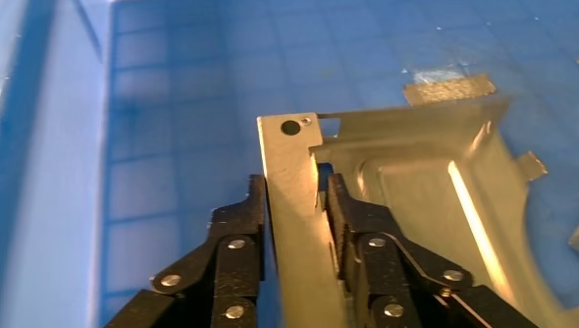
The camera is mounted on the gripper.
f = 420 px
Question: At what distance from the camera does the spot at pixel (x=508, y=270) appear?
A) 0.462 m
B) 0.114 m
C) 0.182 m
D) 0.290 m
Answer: C)

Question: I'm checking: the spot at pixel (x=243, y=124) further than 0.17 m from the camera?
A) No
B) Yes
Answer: B)

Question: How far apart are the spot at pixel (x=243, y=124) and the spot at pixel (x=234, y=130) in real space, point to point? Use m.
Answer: 0.006 m.

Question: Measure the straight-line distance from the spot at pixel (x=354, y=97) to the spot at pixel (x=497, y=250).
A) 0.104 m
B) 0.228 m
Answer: A)

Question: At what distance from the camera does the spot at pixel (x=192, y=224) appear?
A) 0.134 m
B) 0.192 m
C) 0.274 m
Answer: B)

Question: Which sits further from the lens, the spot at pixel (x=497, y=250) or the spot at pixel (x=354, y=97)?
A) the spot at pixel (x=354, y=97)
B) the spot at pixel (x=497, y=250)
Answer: A)

